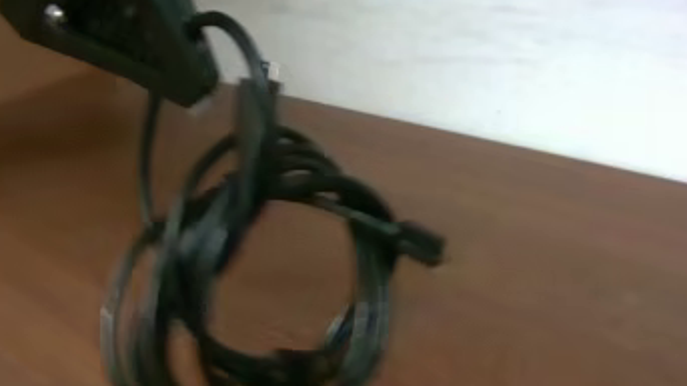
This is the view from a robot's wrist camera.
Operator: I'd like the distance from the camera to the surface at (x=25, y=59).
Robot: Around 0.983 m.
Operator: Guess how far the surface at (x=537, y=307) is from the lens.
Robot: Around 0.510 m.
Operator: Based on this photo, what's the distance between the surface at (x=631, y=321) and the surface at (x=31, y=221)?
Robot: Around 0.557 m.
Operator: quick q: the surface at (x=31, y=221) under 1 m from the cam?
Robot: Yes.
